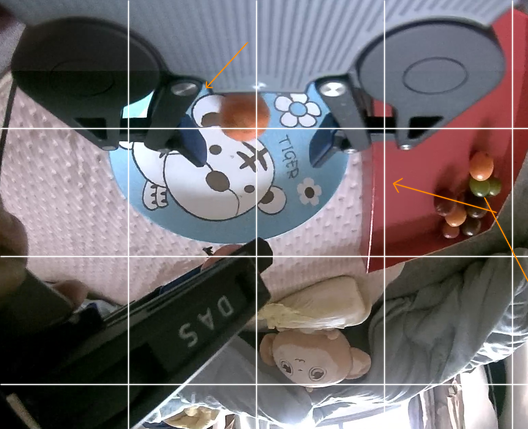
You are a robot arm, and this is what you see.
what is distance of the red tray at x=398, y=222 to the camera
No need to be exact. The z-distance from the camera to the red tray at x=398, y=222 is 292 mm.
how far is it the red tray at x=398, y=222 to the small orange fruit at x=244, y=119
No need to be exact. The straight-line distance between the red tray at x=398, y=222 and the small orange fruit at x=244, y=119 is 236 mm.
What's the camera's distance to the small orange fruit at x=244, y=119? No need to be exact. The z-distance from the camera to the small orange fruit at x=244, y=119 is 166 mm.
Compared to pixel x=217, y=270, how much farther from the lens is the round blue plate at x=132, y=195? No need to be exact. Subtracting the depth of pixel x=217, y=270 from that of the round blue plate at x=132, y=195 gives 143 mm.
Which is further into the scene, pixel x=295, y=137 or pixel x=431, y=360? Comparing pixel x=431, y=360 and pixel x=295, y=137, the more distant object is pixel x=431, y=360.
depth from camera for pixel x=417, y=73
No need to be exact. The photo places pixel x=417, y=73 at a depth of 50 mm.
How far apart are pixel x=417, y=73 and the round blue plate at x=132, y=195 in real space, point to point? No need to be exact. The 3D distance between pixel x=417, y=73 and the round blue plate at x=132, y=195 comes to 229 mm.
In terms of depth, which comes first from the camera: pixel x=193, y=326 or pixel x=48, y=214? The nearer to the camera, of pixel x=193, y=326 and pixel x=48, y=214, is pixel x=193, y=326.
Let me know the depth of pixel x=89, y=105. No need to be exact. Seen from the camera, pixel x=89, y=105 lies at a depth of 60 mm.
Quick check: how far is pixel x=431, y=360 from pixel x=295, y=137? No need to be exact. distance from pixel x=431, y=360 to pixel x=295, y=137 is roughly 593 mm
